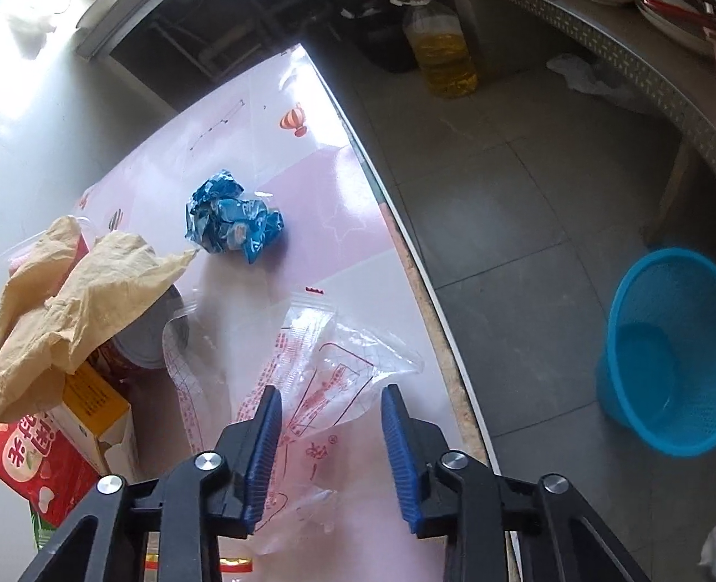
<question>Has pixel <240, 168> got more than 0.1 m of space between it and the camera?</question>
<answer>Yes</answer>
